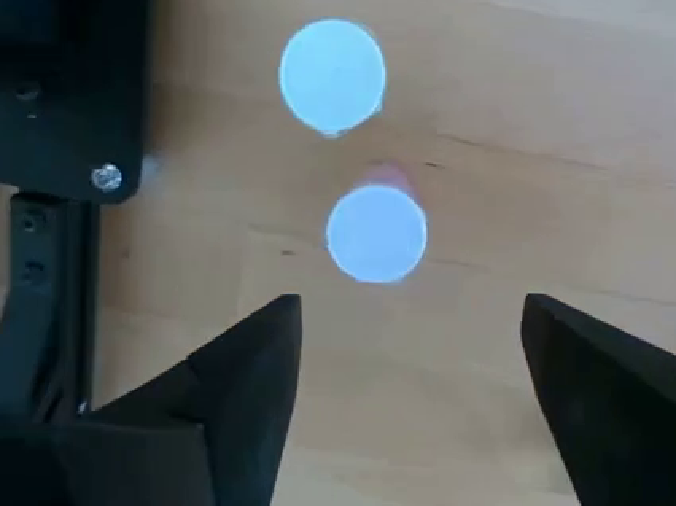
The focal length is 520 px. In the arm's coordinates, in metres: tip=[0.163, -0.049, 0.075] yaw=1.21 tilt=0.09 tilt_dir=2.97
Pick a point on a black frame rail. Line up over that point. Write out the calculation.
Black frame rail: pixel (23, 83)
Going straight down, the gripper lands at: (401, 273)
Error right in the picture: about -0.119 m
Error up in the picture: about 0.050 m
Picture right, in the arm's axes = (cos(yaw), sin(yaw)) = (cos(1.21), sin(1.21)) = (0.353, 0.936)
Picture up, in the arm's axes = (-sin(yaw), cos(yaw)) = (-0.936, 0.353)
Move = error right * picture right + error up * picture up = -0.119 * (0.353, 0.936) + 0.050 * (-0.936, 0.353) = (-0.089, -0.094) m
Target = tip + move = (0.163, -0.049) + (-0.089, -0.094) = (0.074, -0.143) m
Distance to move = sqrt((-0.089)^2 + (-0.094)^2) = 0.129 m
Already lined up (within 0.02 m)? 0.129 >= 0.02, so no
